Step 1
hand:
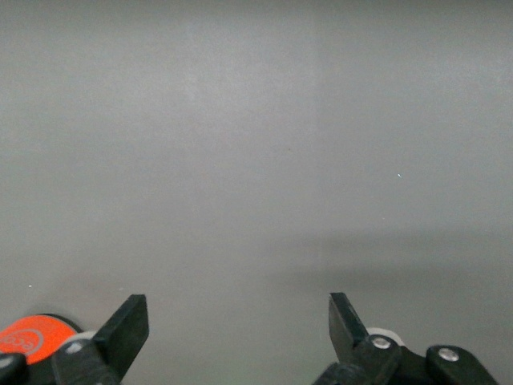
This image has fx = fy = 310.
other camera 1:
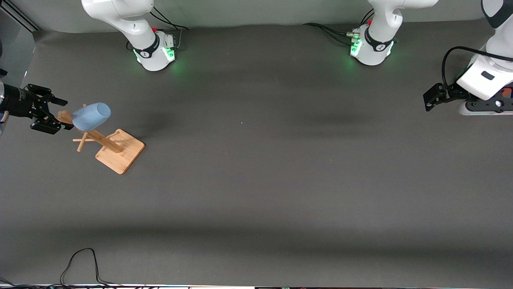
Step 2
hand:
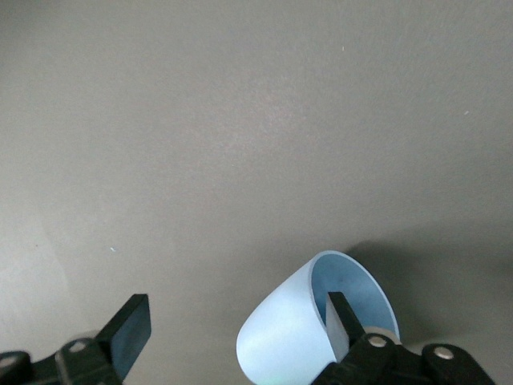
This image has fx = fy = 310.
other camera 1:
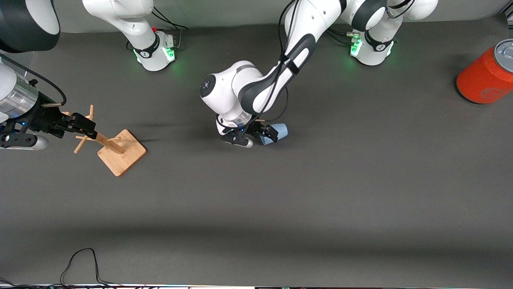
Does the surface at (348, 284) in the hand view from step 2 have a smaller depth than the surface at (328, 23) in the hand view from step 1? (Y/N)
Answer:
Y
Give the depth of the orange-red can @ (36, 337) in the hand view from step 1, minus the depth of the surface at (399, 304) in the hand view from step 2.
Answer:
322 millimeters
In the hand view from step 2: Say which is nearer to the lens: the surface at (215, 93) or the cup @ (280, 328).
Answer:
The cup @ (280, 328)
